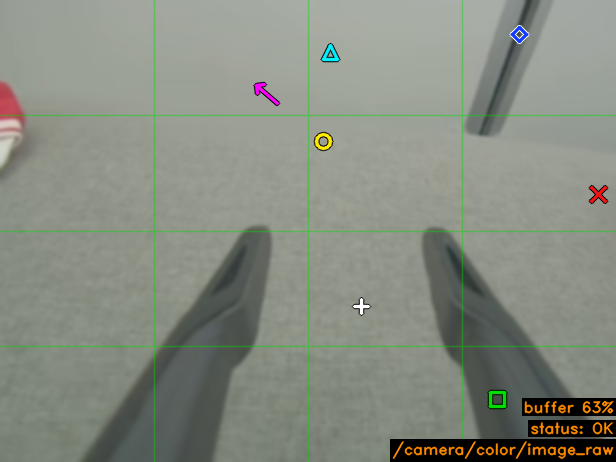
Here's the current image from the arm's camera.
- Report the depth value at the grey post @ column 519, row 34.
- 560 mm
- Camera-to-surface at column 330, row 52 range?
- 592 mm
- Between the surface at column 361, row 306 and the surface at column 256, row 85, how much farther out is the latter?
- 458 mm
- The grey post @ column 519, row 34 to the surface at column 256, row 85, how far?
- 411 mm
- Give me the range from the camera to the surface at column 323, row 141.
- 306 mm
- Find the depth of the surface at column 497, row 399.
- 64 mm
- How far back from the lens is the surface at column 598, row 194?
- 262 mm
